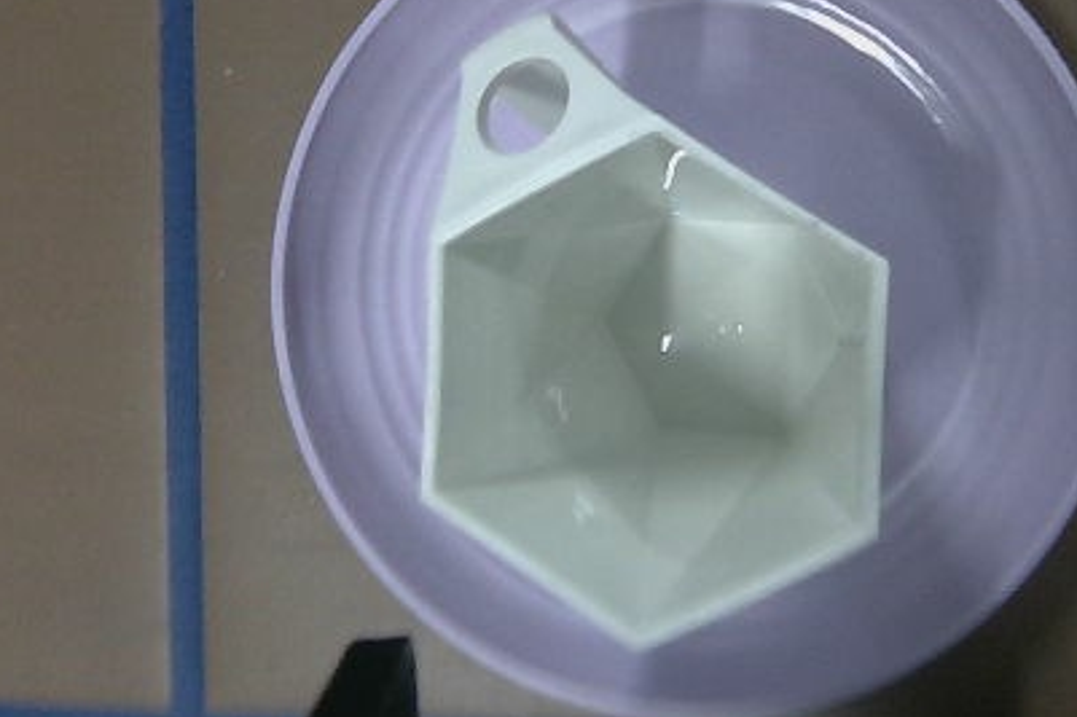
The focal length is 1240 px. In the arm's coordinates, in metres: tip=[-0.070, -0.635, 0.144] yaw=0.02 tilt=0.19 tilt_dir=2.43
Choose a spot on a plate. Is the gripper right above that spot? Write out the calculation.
Plate: pixel (804, 28)
Going straight down, the gripper lands at: (822, 553)
Offset right in the picture ≈ -0.008 m
Offset up in the picture ≈ 0.102 m
Picture right, in the arm's axes = (cos(yaw), sin(yaw)) = (cos(0.02), sin(0.02)) = (1.000, 0.020)
Picture up, in the arm's axes = (-sin(yaw), cos(yaw)) = (-0.020, 1.000)
Move = offset right × picture right + offset up × picture up = -0.008 × (1.000, 0.020) + 0.102 × (-0.020, 1.000) = (-0.010, 0.102) m
New position = tip + move = (-0.070, -0.635) + (-0.010, 0.102) = (-0.080, -0.533) m
Length of the move = √((-0.010)² + 0.102²) = 0.102 m
Lined up (within 0.02 m)? 0.102 ≥ 0.02, so no
